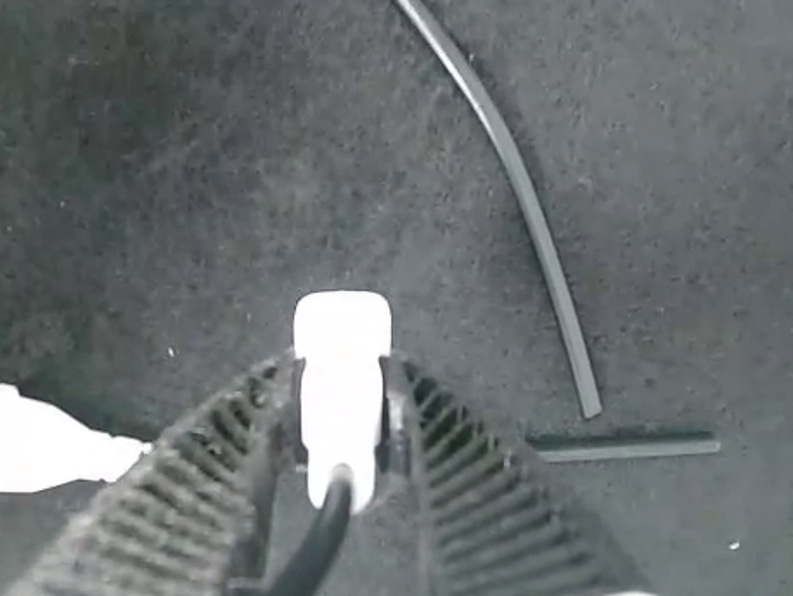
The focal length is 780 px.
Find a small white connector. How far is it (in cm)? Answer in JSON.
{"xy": [30, 447], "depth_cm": 17.8}
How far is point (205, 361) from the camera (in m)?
0.183
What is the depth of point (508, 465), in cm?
9.9
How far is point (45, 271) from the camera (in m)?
0.179
